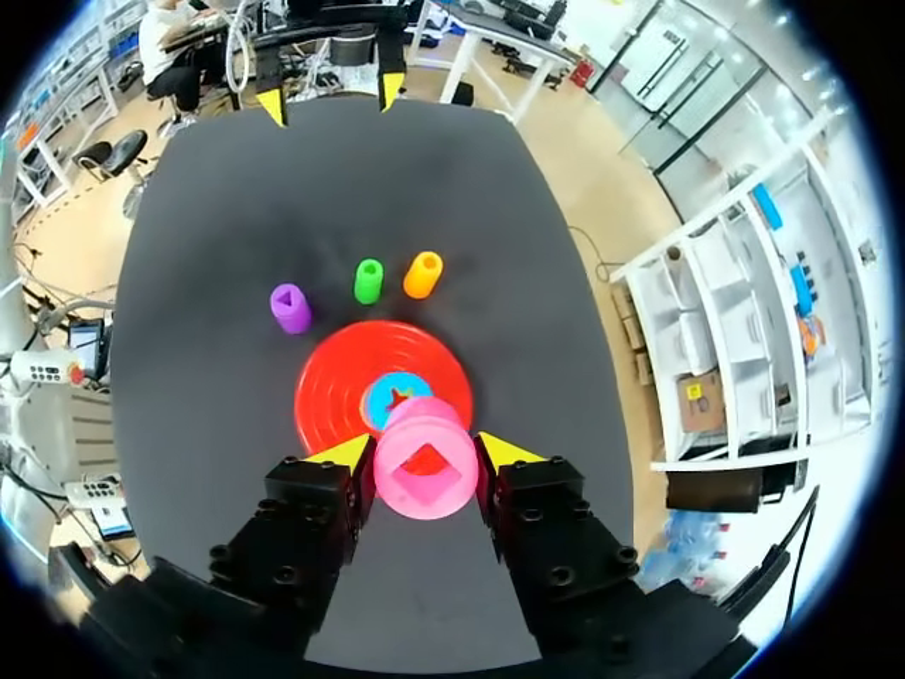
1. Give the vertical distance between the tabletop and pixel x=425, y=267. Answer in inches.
1.6
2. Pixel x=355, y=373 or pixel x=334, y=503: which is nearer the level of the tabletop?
pixel x=355, y=373
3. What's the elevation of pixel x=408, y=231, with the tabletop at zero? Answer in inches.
0.0
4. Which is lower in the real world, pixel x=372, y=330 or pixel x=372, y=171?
pixel x=372, y=171
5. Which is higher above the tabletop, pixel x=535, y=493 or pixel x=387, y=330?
pixel x=535, y=493
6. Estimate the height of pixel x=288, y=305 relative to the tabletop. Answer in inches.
1.7
